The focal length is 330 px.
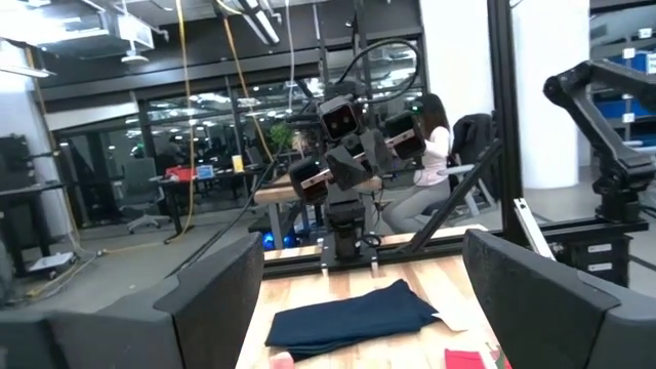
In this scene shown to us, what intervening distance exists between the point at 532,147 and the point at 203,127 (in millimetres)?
3654

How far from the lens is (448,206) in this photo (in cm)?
70.0

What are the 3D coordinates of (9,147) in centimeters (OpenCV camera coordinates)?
(-301.8, -37.6, 308.5)

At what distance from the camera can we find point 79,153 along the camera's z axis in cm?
383.6

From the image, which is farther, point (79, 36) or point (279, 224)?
point (79, 36)

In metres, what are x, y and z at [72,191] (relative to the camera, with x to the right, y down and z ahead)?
(-3.012, 0.047, 3.818)

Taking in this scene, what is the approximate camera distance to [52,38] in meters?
3.120

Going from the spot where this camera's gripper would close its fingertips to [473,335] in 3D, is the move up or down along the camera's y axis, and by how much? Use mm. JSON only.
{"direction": "down", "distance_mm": 181}

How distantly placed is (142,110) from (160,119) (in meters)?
0.218

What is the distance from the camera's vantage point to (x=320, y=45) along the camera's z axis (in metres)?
3.524

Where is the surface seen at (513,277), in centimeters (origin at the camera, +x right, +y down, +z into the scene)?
(4.5, 2.2, 8.1)

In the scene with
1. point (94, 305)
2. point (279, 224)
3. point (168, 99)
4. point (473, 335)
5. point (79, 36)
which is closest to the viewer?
point (473, 335)

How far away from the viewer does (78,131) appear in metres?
3.788

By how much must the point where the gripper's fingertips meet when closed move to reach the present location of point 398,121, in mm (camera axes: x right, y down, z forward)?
(81, -109, 344)

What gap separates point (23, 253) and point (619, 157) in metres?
4.554

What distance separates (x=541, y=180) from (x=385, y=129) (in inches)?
150.68

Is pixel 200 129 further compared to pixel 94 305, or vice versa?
pixel 200 129

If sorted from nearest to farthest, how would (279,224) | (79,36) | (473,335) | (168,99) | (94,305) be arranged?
(473,335)
(279,224)
(94,305)
(79,36)
(168,99)

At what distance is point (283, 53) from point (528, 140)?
9.238 feet

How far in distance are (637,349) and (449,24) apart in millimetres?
4122

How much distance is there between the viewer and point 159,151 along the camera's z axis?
12.607 feet

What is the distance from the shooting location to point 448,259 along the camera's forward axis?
691 mm

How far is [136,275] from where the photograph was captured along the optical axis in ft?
9.466

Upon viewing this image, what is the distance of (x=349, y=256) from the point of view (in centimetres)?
72.3

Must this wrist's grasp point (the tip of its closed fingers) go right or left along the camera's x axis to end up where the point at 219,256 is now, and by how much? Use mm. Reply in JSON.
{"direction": "left", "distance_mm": 39}

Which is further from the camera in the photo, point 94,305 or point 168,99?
point 168,99

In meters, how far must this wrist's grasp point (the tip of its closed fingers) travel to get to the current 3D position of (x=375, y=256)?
0.615
